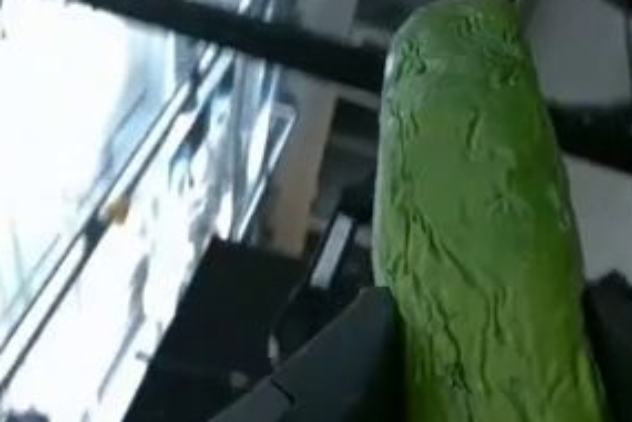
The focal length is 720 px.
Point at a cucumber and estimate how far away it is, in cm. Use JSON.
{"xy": [500, 289], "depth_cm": 9.5}
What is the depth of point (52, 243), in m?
4.043
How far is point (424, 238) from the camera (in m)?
0.102
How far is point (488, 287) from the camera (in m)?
0.095
